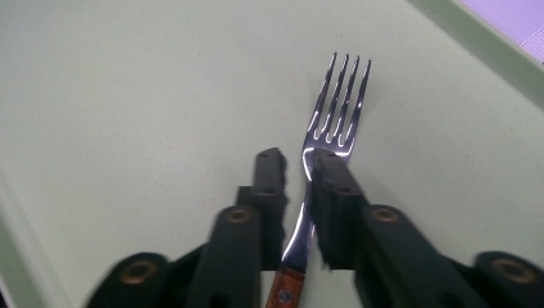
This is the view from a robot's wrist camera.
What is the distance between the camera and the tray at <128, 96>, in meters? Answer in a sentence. The tray at <128, 96> has a depth from the camera of 0.169 m.
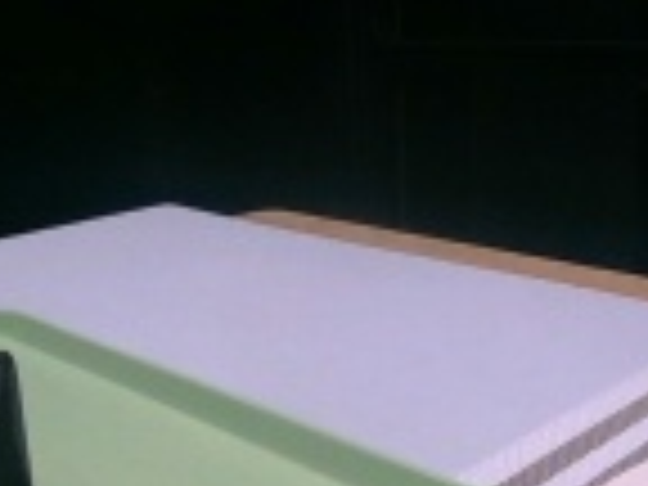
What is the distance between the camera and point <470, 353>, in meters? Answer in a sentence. Point <470, 353> has a depth from the camera of 0.440 m.
